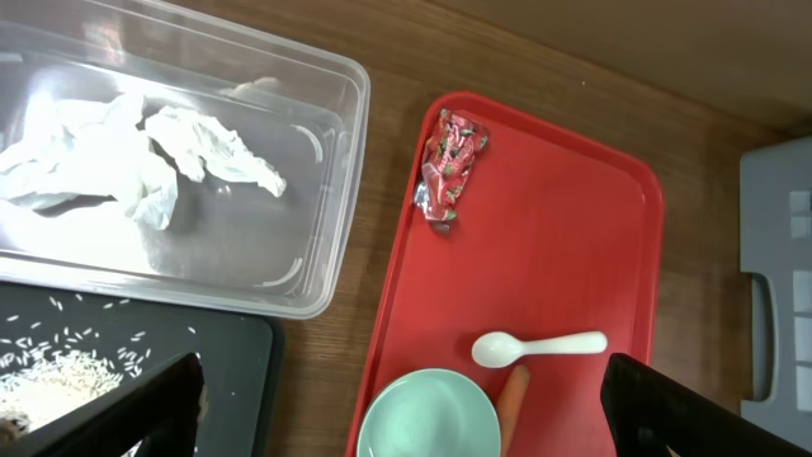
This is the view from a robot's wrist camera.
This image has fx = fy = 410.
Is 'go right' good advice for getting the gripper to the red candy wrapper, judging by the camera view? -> Yes.
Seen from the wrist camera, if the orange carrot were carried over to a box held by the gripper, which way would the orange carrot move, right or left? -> Left.
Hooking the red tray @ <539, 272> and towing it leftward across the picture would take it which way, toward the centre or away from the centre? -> Toward the centre.
